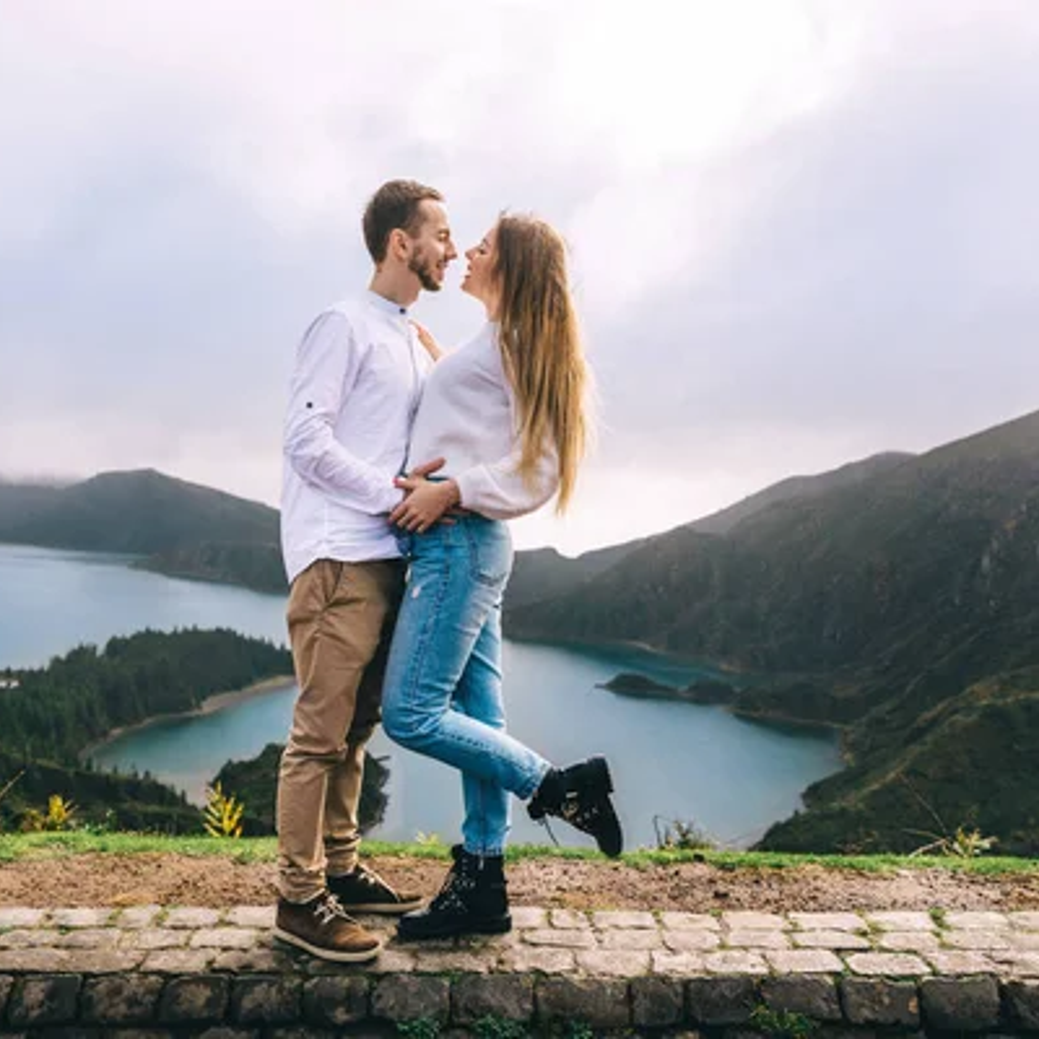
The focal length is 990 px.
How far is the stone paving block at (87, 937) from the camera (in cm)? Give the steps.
Edge pixels: (60, 940), (121, 936)
True span ≈ 26.3 cm
Span in the image = √((121 − 60)² + (940 − 936)²) = 61 px
Depth = focal length × true span / span in the image = 990 × 26.3 / 61 = 426.8 cm
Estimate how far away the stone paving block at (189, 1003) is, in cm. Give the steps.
Edge pixels: (160, 1000), (227, 1000)
True span ≈ 25.7 cm
Span in the image = 227 − 160 = 67 px
Depth = focal length × true span / span in the image = 990 × 25.7 / 67 = 379.7 cm
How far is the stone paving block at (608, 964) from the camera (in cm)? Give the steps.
Edge pixels: (576, 961), (649, 963)
True span ≈ 29.4 cm
Span in the image = √((649 − 576)² + (963 − 961)²) = 73 px
Depth = focal length × true span / span in the image = 990 × 29.4 / 73 = 398.7 cm
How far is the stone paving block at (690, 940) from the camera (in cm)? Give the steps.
Edge pixels: (663, 940), (719, 940)
True span ≈ 23.9 cm
Span in the image = 719 − 663 = 56 px
Depth = focal length × true span / span in the image = 990 × 23.9 / 56 = 422.5 cm
